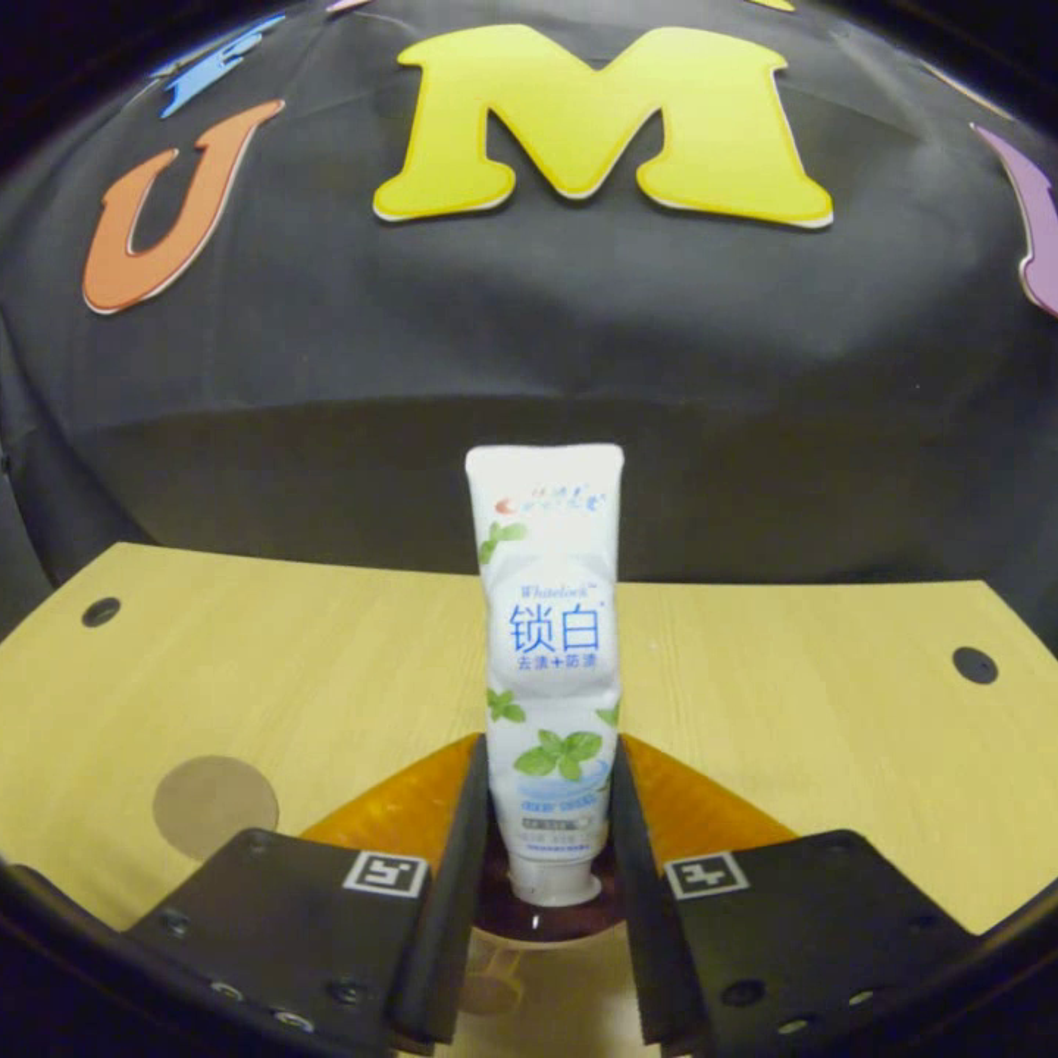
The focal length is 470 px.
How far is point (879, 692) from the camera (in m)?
0.272
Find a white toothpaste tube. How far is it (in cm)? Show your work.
Pixel: (547, 490)
Opposite edges: (487, 675), (619, 675)
Apparent size = 619 − 487 = 132 px
Physical size ≈ 3.3 cm
Distance from the camera = focal length × physical size ÷ apparent size = 470 × 3.3 ÷ 132 = 11.8 cm
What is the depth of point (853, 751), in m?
0.229
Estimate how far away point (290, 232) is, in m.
0.288
